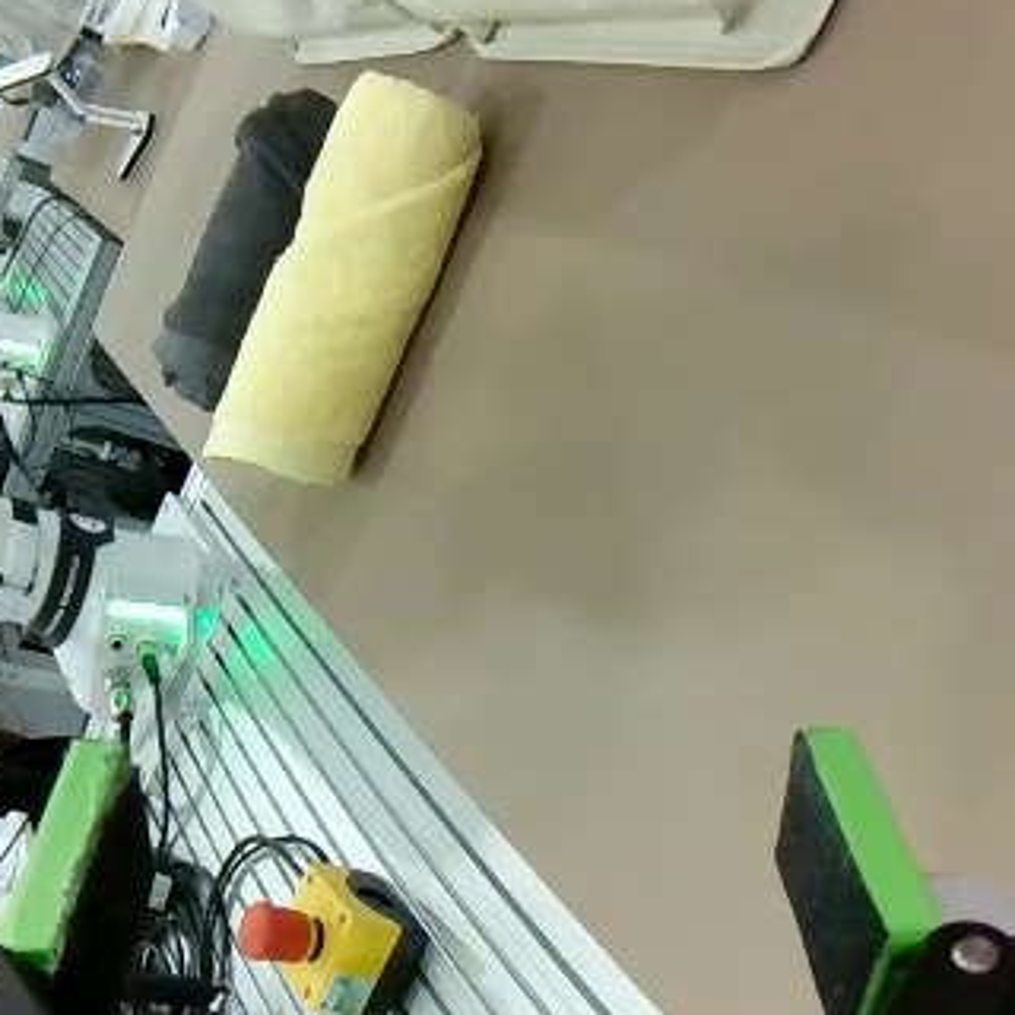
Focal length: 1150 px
How far off is the yellow towel @ <347, 274> from whoever took this picture?
(A) 0.063 meters
(B) 0.131 meters
(C) 0.272 meters
(D) 0.565 meters
D
How far off is the red stop button @ <302, 930> from whoever took this picture?
(A) 0.658 meters
(B) 0.318 meters
A
What is the real-world size of the yellow towel @ <347, 274> at its longest?
(A) 0.104 meters
(B) 0.209 meters
(C) 0.052 meters
(D) 0.026 meters
B
Hey, how wide's the yellow towel @ <347, 274>?
(A) 0.131 meters
(B) 0.080 meters
B
